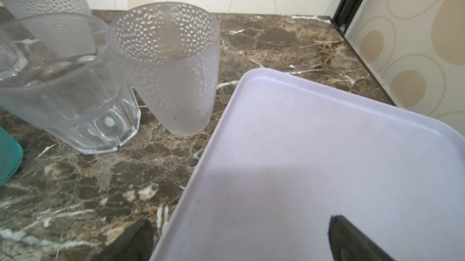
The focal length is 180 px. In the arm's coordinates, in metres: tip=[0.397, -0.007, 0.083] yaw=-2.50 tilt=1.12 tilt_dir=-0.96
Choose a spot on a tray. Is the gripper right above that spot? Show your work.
Tray: pixel (311, 152)
Going straight down, the gripper lands at: (233, 242)
Error right in the picture ~ 0.083 m
Error up in the picture ~ 0.078 m
Picture right, in the arm's axes = (cos(yaw), sin(yaw)) = (cos(-2.50), sin(-2.50)) = (-0.801, -0.598)
Picture up, in the arm's axes = (-sin(yaw), cos(yaw)) = (0.598, -0.801)
Move = error right * picture right + error up * picture up = 0.083 * (-0.801, -0.598) + 0.078 * (0.598, -0.801) = (-0.020, -0.112) m
Target = tip + move = (0.397, -0.007) + (-0.020, -0.112) = (0.377, -0.119) m
Length of the move = sqrt((-0.020)**2 + (-0.112)**2) = 0.114 m
Lined up (within 0.02 m)? 0.114 >= 0.02, so no
